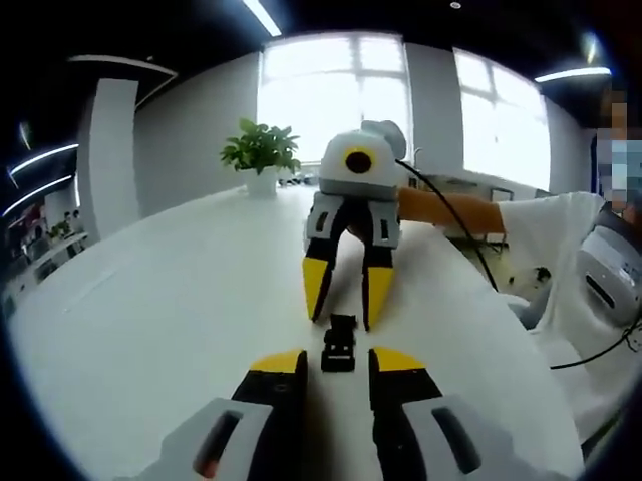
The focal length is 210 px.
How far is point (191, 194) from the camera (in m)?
2.394
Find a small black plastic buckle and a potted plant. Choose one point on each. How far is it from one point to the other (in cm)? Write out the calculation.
Small black plastic buckle: at (339, 343), depth ≈ 13.7 cm
Potted plant: at (260, 150), depth ≈ 77.9 cm
Difference across the image ≈ 57.2 cm
Depth difference = 77.9 - 13.7 = 64.2 cm
Distance = sqrt(difference across the image^2 + depth difference^2) = sqrt(57.2^2 + 64.2^2) = 86.0 cm
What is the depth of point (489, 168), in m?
1.881
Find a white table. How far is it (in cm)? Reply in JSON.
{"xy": [161, 302], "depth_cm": 17.9}
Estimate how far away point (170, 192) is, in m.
2.401
